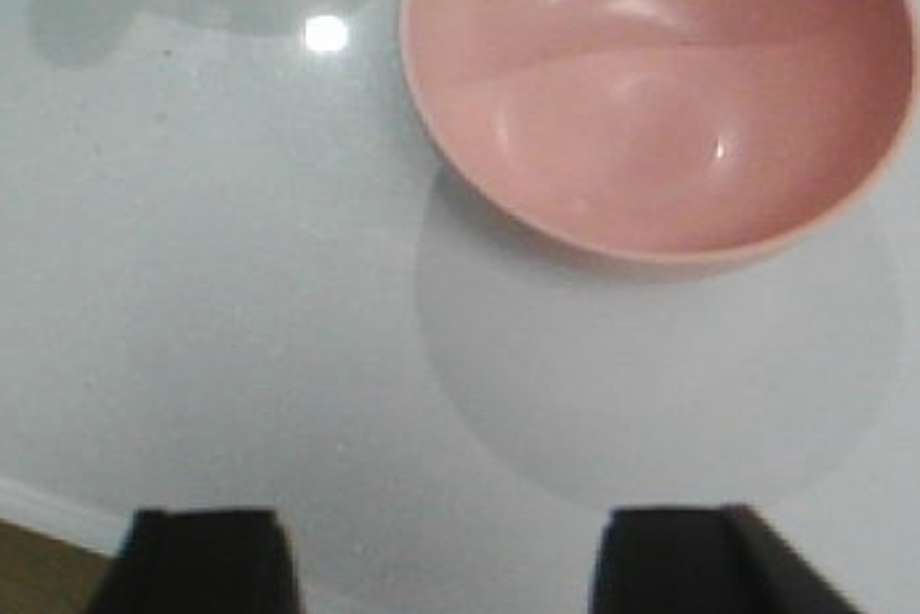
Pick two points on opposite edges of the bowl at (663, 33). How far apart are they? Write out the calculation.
Real span ≈ 13.4 cm
Opposite edges: (404, 35), (919, 53)
Span in the image = sqrt((919 - 404)^2 + (53 - 35)^2) = 515 px
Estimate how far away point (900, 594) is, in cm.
33.8
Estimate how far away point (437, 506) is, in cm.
34.6
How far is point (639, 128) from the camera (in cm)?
37.5
